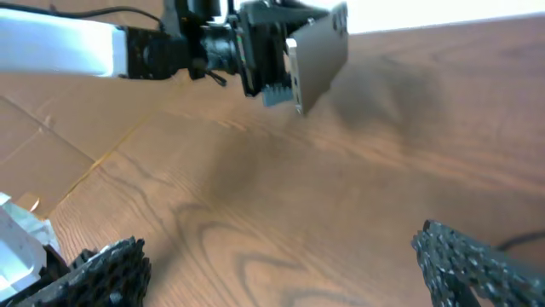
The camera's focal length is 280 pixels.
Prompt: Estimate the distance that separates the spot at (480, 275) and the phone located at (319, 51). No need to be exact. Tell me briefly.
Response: Straight line: 245 mm.

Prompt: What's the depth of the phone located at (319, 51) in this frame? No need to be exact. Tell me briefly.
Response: I'd say 274 mm.

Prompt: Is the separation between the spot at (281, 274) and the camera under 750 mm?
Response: yes

